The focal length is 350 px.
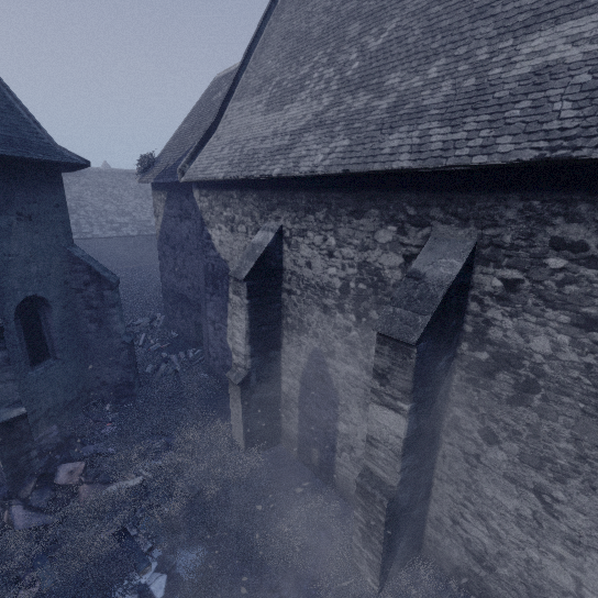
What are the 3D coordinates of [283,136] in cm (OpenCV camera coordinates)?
(-35, -352, 778)

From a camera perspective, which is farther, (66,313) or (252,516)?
(66,313)

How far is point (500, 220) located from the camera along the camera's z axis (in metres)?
4.45

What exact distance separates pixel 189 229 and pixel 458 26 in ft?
34.4

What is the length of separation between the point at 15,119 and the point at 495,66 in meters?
10.0

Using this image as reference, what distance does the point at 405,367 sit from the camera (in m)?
4.59

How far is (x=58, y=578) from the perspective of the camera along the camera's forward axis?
5671 mm

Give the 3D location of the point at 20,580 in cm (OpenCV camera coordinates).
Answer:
(-475, 480, 579)

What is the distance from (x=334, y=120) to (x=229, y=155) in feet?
11.9

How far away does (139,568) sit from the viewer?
19.8ft

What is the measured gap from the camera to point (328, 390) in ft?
24.9

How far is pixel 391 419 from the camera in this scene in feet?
16.1

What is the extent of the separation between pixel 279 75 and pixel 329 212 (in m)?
5.12

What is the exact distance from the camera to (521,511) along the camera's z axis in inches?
188

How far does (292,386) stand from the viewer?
28.3 feet

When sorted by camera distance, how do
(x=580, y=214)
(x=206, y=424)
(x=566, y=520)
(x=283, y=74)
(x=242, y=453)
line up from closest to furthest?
(x=580, y=214) < (x=566, y=520) < (x=242, y=453) < (x=283, y=74) < (x=206, y=424)

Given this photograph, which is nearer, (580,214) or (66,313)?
(580,214)

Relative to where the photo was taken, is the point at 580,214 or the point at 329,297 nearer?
the point at 580,214

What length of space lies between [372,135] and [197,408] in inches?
344

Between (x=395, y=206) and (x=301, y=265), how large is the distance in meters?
2.60

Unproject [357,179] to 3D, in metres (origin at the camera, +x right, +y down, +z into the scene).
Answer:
(1.00, -2.03, 6.09)

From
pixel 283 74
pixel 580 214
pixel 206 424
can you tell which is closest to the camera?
pixel 580 214

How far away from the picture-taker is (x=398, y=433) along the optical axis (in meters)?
4.85
